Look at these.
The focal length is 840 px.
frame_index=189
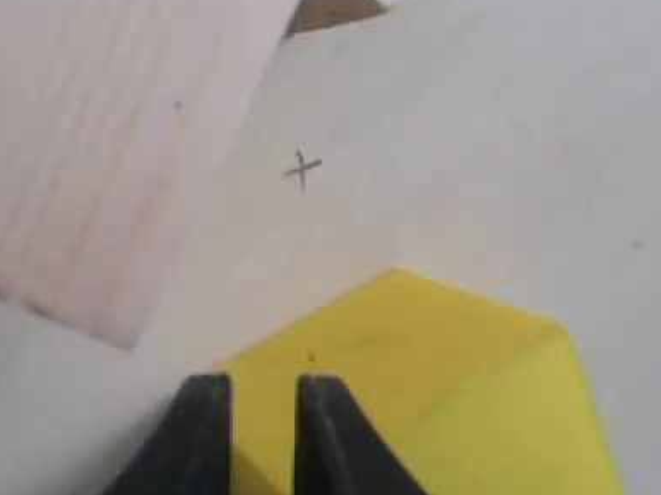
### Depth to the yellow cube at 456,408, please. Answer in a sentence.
The z-distance from the camera to the yellow cube at 456,408 is 14.9 centimetres.

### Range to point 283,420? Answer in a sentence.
Measured from the camera, point 283,420 is 16.2 centimetres away.

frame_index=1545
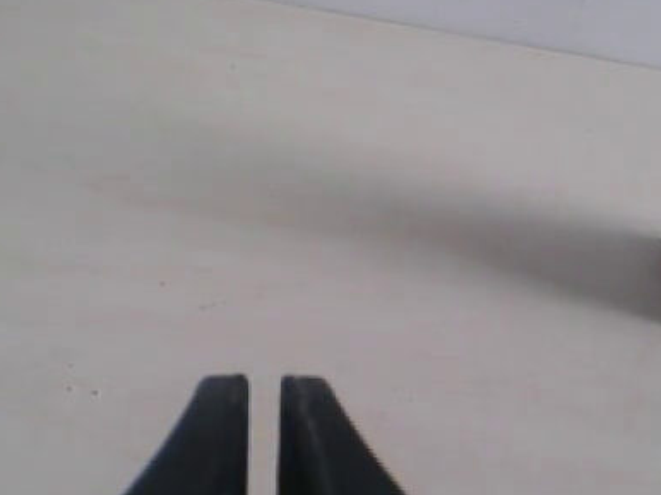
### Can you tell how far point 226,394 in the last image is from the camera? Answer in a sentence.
From where the picture was taken, point 226,394 in the last image is about 10.8 centimetres away.

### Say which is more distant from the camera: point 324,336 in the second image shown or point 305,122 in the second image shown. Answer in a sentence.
Between point 324,336 in the second image shown and point 305,122 in the second image shown, the more distant from the lens is point 305,122 in the second image shown.

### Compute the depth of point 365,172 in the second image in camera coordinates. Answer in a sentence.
Point 365,172 in the second image is at a depth of 48.7 centimetres.

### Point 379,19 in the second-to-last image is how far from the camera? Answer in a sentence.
Point 379,19 in the second-to-last image sits 19.9 centimetres from the camera.

